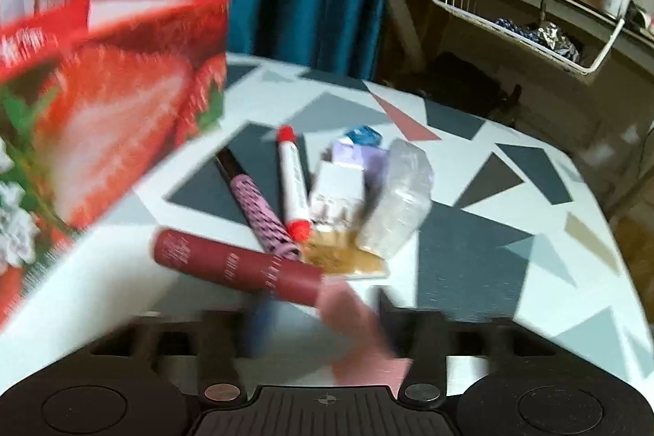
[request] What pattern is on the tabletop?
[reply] Scattered geometric shapes
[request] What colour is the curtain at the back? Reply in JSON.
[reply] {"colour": "blue"}
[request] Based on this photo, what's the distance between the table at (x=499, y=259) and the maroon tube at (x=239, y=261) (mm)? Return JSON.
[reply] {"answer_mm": 200}
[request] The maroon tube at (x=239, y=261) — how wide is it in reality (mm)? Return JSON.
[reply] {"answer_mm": 24}
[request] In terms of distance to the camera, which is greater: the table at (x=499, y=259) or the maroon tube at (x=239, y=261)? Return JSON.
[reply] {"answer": "table"}
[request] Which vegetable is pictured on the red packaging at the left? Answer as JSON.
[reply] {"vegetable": null, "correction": "It pictures strawberries, which are fruit, not a vegetable."}
